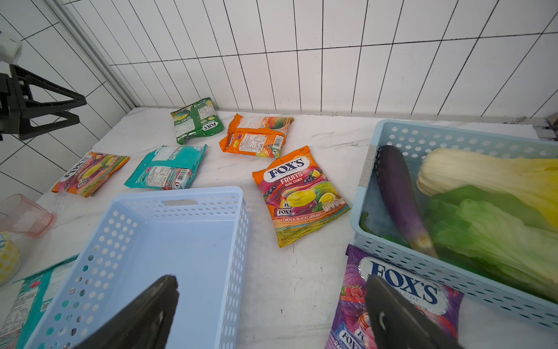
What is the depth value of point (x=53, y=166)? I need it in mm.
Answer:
About 592 millimeters.
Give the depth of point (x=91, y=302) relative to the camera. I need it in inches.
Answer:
About 12.0 inches.
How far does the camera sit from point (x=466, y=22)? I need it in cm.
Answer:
About 32.5 centimeters.
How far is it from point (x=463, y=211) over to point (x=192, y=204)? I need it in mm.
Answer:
About 394 millimeters.
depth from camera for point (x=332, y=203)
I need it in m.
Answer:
About 0.339 meters.
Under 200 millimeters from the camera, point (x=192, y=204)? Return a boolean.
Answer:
False
